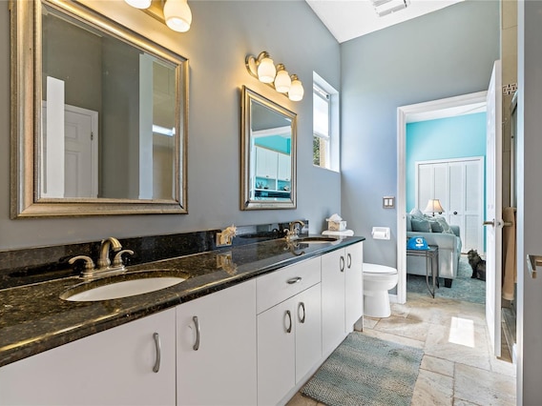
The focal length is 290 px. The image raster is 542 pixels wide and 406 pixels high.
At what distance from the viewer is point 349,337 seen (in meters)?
2.29

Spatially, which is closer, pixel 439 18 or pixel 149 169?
pixel 149 169

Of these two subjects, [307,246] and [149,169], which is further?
[307,246]

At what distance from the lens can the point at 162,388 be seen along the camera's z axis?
0.87 meters

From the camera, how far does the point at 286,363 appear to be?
4.77 ft

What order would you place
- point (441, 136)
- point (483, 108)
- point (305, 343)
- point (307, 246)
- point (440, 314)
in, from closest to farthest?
point (305, 343), point (307, 246), point (440, 314), point (483, 108), point (441, 136)

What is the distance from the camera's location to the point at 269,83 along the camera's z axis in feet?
7.34

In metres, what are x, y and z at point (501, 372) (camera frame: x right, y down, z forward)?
(1.48, 1.09, 1.82)

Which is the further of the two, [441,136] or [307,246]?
[441,136]

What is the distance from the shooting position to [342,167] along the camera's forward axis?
11.4 feet

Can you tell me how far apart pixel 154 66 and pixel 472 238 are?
20.7ft

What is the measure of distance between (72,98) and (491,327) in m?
2.94

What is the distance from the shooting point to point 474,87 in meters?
2.74

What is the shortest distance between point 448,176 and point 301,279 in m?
5.62

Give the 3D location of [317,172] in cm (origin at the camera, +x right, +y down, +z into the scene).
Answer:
(48, -32, 297)

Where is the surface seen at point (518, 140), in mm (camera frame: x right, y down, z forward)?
(1086, -274, 1237)

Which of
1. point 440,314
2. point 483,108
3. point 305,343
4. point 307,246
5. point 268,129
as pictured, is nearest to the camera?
point 305,343

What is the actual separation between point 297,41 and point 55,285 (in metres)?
2.60

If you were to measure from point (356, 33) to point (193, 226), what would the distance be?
3.01 m

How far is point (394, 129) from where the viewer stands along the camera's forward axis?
314 cm

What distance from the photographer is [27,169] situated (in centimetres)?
103

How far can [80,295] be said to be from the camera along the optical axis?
997mm

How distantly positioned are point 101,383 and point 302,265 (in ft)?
3.39
